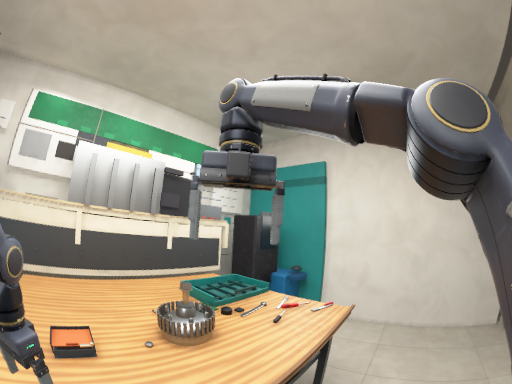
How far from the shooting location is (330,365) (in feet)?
4.51

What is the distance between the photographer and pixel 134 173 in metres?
1.73

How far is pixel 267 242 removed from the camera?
8.980 feet

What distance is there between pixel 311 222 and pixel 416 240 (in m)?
1.52

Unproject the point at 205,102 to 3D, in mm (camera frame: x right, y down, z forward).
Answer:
(-667, -1183, 2546)

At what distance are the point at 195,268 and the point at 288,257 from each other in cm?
149.7

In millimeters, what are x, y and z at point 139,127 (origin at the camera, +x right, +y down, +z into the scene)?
(-1421, -787, 2205)

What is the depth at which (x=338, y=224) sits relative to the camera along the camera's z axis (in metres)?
2.78

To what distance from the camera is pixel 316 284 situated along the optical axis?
107.70 inches

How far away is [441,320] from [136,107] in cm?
477.4

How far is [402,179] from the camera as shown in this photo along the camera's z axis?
226.5 centimetres

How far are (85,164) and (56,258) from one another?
0.86 meters

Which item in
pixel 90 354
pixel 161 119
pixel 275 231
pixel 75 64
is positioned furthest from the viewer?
pixel 161 119

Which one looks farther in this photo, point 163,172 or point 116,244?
point 163,172

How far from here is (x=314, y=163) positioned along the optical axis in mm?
3090

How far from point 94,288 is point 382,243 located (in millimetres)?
3050

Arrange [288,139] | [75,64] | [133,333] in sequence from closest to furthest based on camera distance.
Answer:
[133,333] < [75,64] < [288,139]

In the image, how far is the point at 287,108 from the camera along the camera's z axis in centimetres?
23.4

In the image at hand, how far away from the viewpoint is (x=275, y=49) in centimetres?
159.3

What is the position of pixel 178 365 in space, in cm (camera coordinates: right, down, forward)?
(-28.8, 64.4, 55.3)

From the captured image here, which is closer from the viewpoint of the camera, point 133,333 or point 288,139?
point 133,333

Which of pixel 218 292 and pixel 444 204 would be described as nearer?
pixel 218 292

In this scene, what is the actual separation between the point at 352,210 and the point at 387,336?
5.738ft
